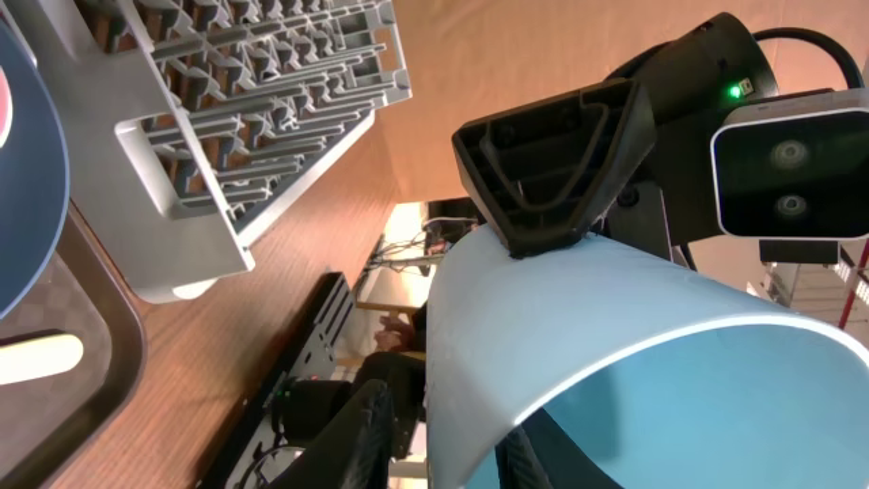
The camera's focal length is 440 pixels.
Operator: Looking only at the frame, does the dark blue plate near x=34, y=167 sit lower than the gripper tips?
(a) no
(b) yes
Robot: (a)
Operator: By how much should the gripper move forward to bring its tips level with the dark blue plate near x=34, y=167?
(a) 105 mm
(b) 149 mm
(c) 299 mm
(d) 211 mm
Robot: (b)
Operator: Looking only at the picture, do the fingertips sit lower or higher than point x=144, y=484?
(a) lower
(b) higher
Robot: (b)
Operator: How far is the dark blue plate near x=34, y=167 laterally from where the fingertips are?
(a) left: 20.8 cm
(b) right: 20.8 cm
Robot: (a)
